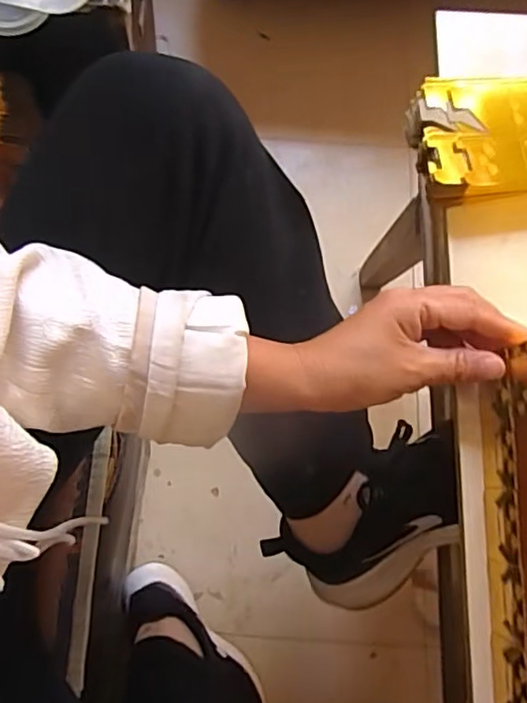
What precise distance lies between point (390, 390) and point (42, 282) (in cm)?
22.1

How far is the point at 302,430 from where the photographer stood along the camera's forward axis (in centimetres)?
56.4

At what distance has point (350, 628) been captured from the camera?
0.89m

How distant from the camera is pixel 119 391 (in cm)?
35.3

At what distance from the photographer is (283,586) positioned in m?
0.89

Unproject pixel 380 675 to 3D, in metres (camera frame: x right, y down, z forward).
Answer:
(0.156, 0.444, 0.878)

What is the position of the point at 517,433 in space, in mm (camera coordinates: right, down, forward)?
(152, 46, 379)

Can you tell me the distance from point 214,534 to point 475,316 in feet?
2.07

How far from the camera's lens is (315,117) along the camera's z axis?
112.9 cm

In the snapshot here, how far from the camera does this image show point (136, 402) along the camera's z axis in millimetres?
355

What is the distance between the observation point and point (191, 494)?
90.9 centimetres

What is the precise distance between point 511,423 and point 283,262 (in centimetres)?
18.4

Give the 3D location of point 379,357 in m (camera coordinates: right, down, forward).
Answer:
(0.067, 0.000, 0.365)

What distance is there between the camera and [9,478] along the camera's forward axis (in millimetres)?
293

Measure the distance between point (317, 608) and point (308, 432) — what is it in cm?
44.2

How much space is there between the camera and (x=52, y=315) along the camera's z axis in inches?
13.17
